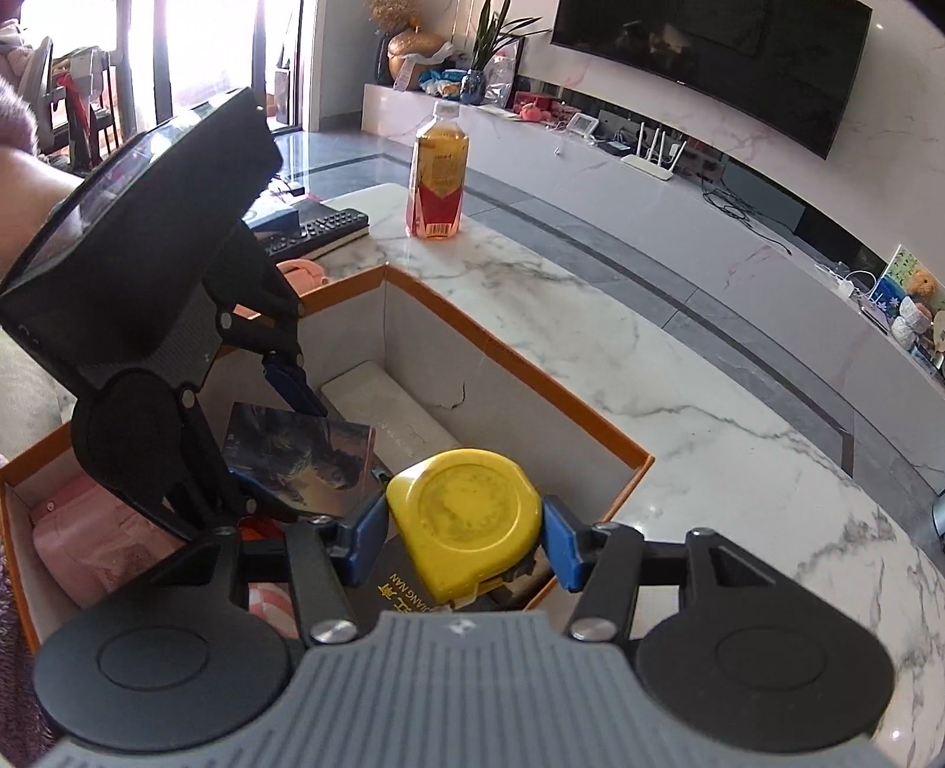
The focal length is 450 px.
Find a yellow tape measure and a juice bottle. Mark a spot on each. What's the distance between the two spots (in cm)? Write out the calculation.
Yellow tape measure: pixel (467, 520), depth ≈ 12.2 cm
Juice bottle: pixel (439, 172), depth ≈ 48.0 cm
Gap across the image ≈ 30.6 cm
Depth gap = 48.0 - 12.2 = 35.8 cm
Straight-line distance = sqrt(gap across the image^2 + depth gap^2) = sqrt(30.6^2 + 35.8^2) = 47.1 cm
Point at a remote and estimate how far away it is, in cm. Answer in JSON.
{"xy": [319, 228], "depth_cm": 48.1}
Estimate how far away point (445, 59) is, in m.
1.787
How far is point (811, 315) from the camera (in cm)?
116.0
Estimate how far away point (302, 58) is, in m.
1.882
